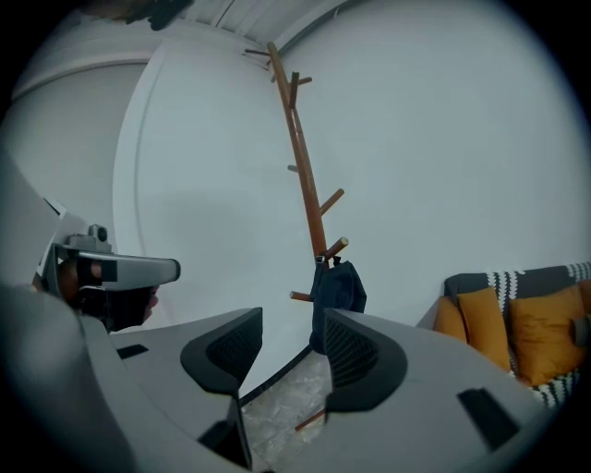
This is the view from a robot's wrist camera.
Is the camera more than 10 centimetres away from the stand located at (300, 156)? Yes.
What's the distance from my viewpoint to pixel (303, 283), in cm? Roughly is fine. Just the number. 88
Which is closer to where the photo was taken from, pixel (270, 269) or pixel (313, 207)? pixel (313, 207)
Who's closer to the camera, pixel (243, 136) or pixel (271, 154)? pixel (243, 136)
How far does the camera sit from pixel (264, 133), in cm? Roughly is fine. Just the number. 72
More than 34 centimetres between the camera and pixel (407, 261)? Yes.
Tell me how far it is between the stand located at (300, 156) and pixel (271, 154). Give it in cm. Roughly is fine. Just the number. 58
